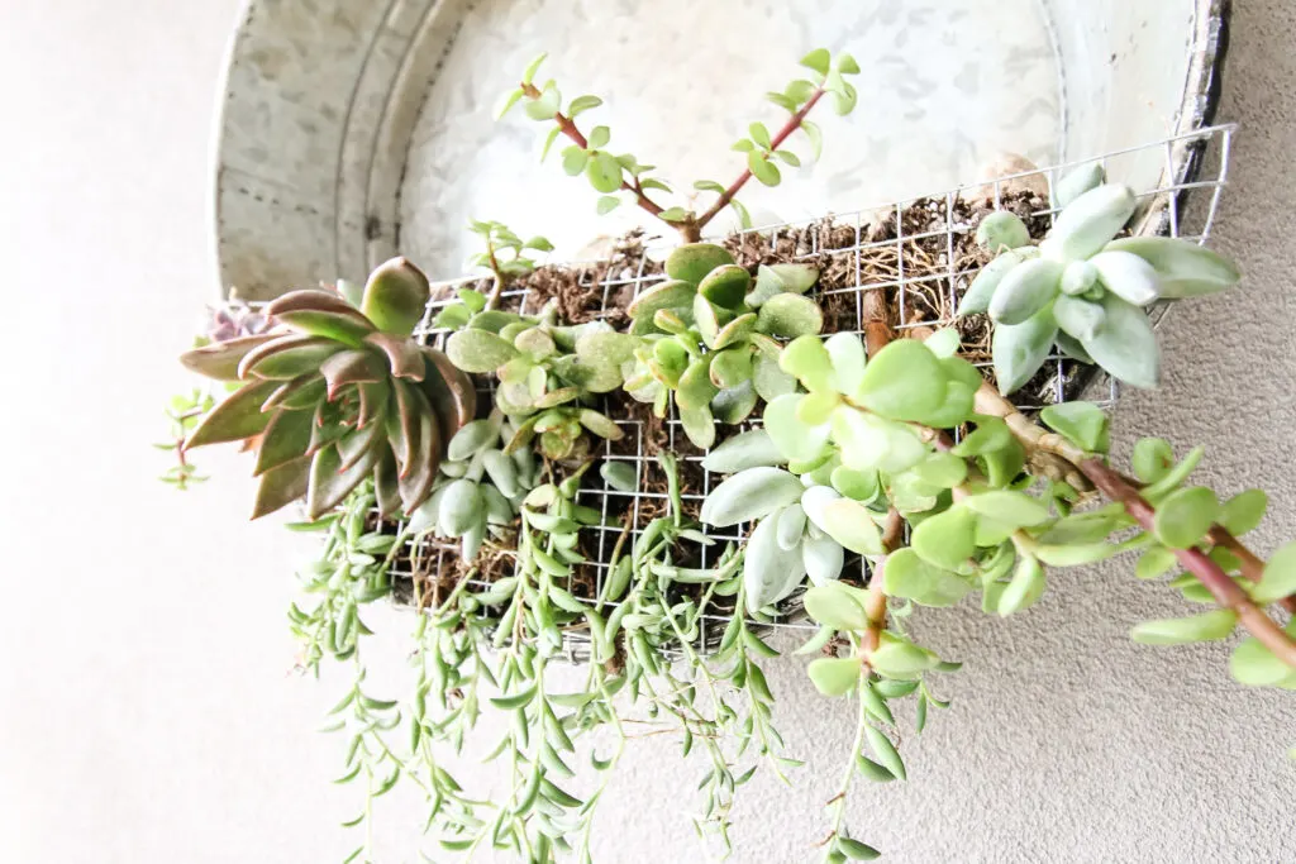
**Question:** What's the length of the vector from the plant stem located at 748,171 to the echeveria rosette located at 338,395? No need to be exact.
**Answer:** That's roughly 196 millimeters.

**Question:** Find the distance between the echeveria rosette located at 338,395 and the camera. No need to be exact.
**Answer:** 387 millimeters or so.

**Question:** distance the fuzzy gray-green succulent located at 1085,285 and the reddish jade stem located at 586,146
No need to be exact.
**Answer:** Close to 202 millimeters.

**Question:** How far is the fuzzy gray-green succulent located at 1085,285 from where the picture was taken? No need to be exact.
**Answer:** 268 millimeters, roughly.

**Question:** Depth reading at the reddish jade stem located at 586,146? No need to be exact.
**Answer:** Close to 375 millimeters.

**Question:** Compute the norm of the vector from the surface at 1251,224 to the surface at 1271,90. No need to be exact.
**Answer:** My estimate is 55 millimeters.

